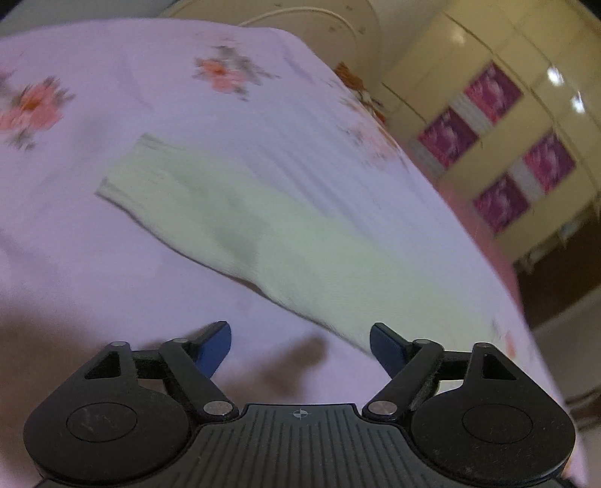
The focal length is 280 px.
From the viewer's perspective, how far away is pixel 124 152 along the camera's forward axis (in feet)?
0.428

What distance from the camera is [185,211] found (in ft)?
0.449

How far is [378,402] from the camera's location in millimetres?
64

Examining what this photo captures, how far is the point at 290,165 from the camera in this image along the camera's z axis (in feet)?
0.686

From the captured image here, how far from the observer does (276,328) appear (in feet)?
0.428

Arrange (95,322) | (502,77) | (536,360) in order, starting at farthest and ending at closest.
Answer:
(502,77) > (536,360) > (95,322)

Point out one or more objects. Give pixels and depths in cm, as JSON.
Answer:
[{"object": "lilac floral sheet", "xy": [113, 75], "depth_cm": 14.5}, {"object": "pale green garment", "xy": [263, 229], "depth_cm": 15.9}]

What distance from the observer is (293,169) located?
0.681 feet

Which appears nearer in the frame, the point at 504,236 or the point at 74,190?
the point at 74,190

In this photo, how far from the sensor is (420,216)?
30.5cm

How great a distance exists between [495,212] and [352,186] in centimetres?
249.6

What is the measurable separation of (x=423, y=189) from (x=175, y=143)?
1.072ft

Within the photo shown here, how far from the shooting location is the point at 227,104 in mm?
210

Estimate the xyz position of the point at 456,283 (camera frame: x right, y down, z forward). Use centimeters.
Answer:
(16.5, 2.3, 27.6)

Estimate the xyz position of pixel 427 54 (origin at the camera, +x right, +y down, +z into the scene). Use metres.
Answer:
(1.051, -1.791, 1.754)

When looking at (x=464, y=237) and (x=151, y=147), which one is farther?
(x=464, y=237)

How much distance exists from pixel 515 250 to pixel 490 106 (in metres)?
1.324

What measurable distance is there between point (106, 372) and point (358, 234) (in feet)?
0.603
